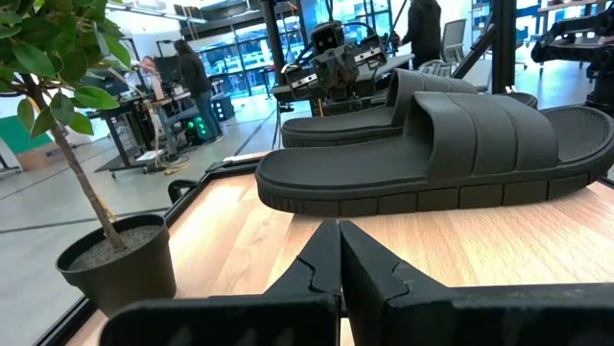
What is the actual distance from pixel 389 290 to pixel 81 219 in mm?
3616

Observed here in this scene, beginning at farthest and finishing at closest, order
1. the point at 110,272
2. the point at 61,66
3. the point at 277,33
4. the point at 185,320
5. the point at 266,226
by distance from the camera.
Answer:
the point at 277,33 > the point at 266,226 > the point at 110,272 > the point at 61,66 > the point at 185,320

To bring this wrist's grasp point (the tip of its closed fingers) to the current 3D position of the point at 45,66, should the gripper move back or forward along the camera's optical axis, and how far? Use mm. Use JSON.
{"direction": "forward", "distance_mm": 136}

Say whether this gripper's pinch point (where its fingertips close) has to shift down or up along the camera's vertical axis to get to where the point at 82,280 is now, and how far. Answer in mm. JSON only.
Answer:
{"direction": "down", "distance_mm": 92}

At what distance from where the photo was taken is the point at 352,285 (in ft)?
0.274

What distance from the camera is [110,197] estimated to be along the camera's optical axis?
129.73 inches

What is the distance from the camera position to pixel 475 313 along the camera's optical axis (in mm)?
34

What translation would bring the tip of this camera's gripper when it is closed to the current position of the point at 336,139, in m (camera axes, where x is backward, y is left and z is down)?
(-0.248, -0.021, -0.061)

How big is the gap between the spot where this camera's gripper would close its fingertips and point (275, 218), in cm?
45.5

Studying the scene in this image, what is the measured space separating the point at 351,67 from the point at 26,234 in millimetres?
3624

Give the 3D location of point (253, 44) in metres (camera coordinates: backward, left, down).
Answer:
(-4.996, 0.900, -2.117)

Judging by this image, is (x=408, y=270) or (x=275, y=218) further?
(x=275, y=218)

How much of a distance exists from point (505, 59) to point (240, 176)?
2.156 feet

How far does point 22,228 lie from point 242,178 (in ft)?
11.388

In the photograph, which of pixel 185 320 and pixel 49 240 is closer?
pixel 185 320

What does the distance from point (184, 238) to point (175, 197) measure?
0.716ft

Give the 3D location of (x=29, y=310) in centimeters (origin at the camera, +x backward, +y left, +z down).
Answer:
(-180.2, 163.9, 78.7)

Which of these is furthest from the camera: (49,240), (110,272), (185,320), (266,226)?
(49,240)

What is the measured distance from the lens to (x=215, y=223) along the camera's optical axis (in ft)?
1.905

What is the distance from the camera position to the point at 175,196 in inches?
28.96

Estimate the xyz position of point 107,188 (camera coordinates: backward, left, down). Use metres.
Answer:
(-3.591, 2.349, 0.148)

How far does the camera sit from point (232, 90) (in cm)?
528.8

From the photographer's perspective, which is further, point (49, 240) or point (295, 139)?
point (49, 240)

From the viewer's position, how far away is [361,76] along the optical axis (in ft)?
1.936

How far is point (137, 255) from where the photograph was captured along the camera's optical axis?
0.342 metres

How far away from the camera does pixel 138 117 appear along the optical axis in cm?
398.3

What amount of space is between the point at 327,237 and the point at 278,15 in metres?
1.296
